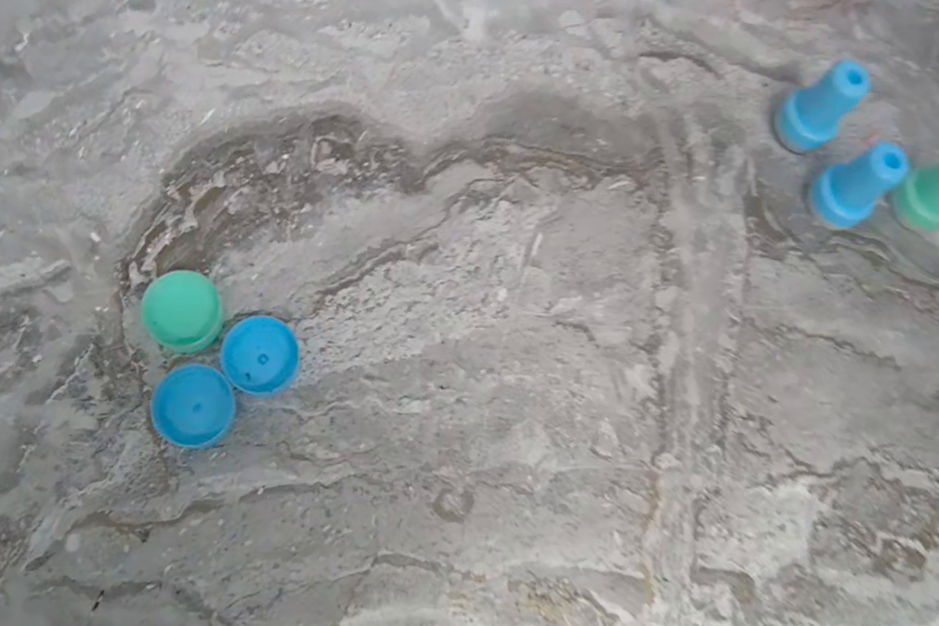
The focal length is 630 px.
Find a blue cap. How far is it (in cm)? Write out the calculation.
Position in the image: (192, 397)
Edges: (150, 406), (234, 406)
Apparent span = 234 - 150 = 84 px
Real span ≈ 2.7 cm
Distance from the camera = focal length × real span / apparent span = 630 × 2.7 / 84 = 20.2 cm
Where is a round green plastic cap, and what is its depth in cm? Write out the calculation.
Position in the image: (180, 304)
Edges: (182, 271), (182, 352)
Apparent span = 352 - 271 = 81 px
Real span ≈ 2.7 cm
Distance from the camera = focal length × real span / apparent span = 630 × 2.7 / 81 = 21.0 cm
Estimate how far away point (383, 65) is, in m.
0.263
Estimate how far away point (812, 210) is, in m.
0.276
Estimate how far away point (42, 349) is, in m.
0.213
